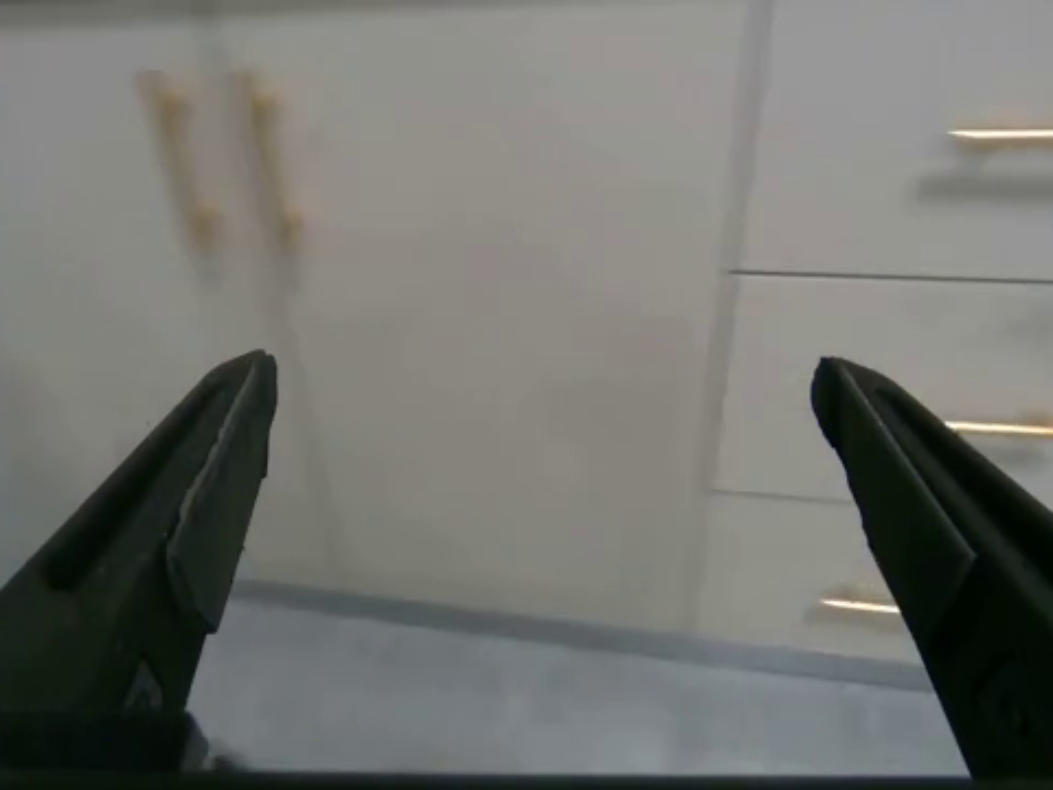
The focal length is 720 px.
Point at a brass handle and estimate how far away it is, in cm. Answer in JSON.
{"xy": [172, 108], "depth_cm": 54.6}
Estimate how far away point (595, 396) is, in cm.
60.4
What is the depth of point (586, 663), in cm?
82.4
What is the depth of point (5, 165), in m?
0.61
